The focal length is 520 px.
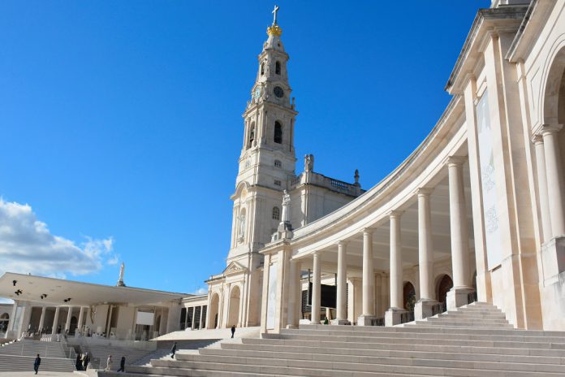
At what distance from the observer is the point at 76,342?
46906mm

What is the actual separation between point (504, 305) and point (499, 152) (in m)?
3.80

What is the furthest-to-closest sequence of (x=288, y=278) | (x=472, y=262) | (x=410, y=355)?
(x=288, y=278) > (x=472, y=262) > (x=410, y=355)

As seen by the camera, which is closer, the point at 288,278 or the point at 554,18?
the point at 554,18

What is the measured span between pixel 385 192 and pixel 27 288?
4226 centimetres

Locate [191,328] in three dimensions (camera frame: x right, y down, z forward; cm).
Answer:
(-1133, 1737, 6450)

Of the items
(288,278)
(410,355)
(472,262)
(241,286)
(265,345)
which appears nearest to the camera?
(410,355)

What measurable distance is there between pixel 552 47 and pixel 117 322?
66.9m

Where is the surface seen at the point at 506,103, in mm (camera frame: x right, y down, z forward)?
(5793, -2189, 13422)

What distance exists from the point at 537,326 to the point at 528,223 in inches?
93.6

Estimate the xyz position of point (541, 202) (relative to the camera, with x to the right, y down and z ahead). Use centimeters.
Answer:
(609, 33, 1221)

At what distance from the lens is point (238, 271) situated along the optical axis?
53.8m

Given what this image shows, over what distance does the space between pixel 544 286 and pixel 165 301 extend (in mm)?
65505

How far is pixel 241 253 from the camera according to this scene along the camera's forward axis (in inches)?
2158

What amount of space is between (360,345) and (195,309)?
60.5 meters

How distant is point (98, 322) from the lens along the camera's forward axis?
223 feet

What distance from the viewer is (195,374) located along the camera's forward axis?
11352 mm

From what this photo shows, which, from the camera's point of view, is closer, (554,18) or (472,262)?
(554,18)

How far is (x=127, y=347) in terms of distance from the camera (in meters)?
46.8

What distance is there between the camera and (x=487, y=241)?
46.6 ft

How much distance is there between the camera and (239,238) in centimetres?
5619

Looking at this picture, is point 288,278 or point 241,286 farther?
point 241,286

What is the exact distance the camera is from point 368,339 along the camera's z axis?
458 inches
